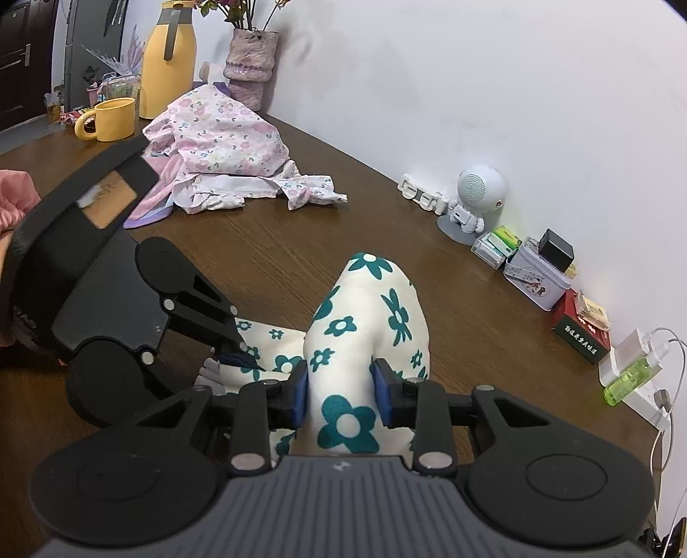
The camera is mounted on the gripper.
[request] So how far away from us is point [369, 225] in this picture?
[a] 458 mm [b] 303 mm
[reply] [a]
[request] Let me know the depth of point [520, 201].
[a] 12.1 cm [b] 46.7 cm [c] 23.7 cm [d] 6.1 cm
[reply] [b]
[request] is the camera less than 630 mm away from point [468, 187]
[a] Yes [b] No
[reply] [a]
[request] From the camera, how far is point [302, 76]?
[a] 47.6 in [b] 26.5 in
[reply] [b]
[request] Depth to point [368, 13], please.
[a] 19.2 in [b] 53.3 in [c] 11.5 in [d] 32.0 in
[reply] [a]
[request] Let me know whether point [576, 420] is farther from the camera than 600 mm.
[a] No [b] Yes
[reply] [a]
